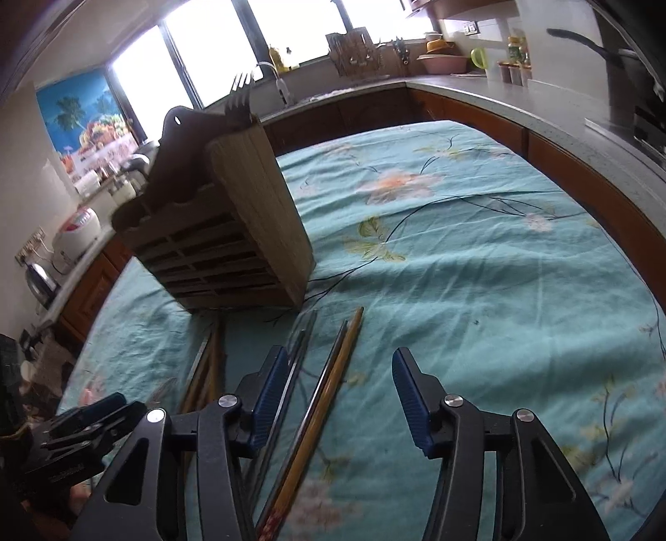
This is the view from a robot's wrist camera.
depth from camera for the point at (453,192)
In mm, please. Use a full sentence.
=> The point at (453,192) has a depth from the camera of 242 mm.
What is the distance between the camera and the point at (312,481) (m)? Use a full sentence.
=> The point at (312,481) is at a depth of 0.109 m.
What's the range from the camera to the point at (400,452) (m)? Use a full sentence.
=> The point at (400,452) lies at roughly 0.109 m from the camera.
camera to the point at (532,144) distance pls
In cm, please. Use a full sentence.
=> Relative to the camera, the point at (532,144) sits at a depth of 30.6 cm.
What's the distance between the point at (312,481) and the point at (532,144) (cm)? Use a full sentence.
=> Measured point to point, the point at (312,481) and the point at (532,144) are 54.5 cm apart.
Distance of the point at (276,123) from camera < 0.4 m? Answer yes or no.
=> no
